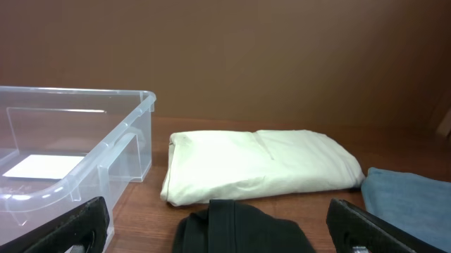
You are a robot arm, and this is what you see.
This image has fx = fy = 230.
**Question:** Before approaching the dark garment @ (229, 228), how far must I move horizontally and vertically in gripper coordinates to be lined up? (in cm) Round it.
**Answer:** 1cm right and 14cm down

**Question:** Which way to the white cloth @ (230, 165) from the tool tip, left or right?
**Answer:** right

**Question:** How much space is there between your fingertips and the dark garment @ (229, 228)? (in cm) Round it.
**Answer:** roughly 17cm

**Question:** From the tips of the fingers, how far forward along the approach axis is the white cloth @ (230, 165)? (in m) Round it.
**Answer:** roughly 0.24m

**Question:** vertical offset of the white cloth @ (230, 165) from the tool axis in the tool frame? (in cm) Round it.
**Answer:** 14cm down

